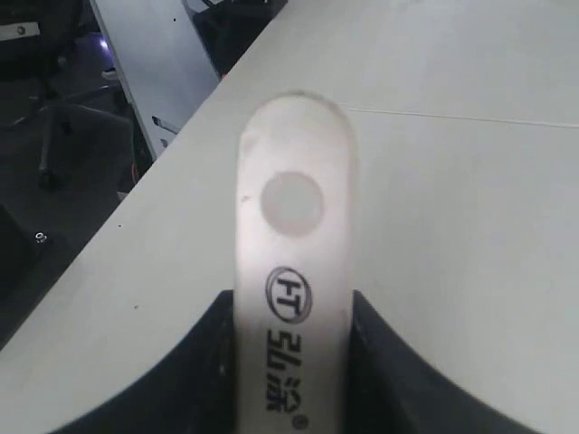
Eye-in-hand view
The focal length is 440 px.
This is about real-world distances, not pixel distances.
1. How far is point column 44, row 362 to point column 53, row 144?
I get 177.7 cm.
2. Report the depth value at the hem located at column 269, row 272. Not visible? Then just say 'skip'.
skip
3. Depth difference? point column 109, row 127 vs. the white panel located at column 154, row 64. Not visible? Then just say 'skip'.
The gap is 80.2 cm.
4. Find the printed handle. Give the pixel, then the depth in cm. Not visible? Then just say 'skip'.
column 291, row 209, 9.0 cm
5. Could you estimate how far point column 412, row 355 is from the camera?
Depth: 8.6 cm.
